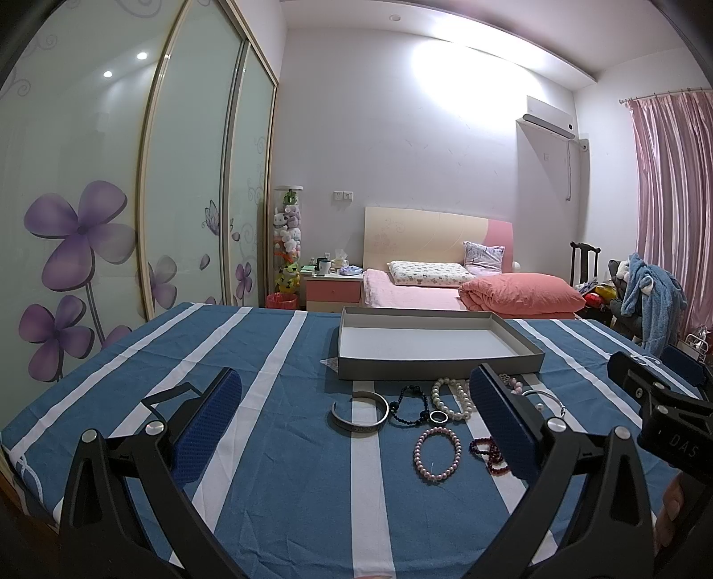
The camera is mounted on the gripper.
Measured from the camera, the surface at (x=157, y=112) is 70 centimetres away.
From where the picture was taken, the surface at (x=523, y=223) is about 245 centimetres away.
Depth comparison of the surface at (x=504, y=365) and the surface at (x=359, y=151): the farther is the surface at (x=359, y=151).
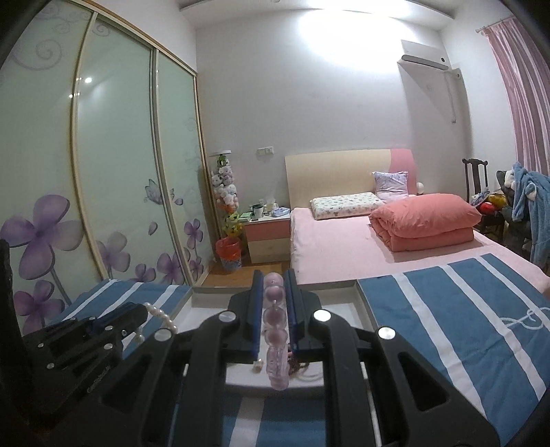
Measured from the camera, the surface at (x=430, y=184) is 207 centimetres away.
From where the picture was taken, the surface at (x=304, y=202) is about 222 centimetres away.
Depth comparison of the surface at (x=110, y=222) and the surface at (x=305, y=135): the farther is the surface at (x=305, y=135).
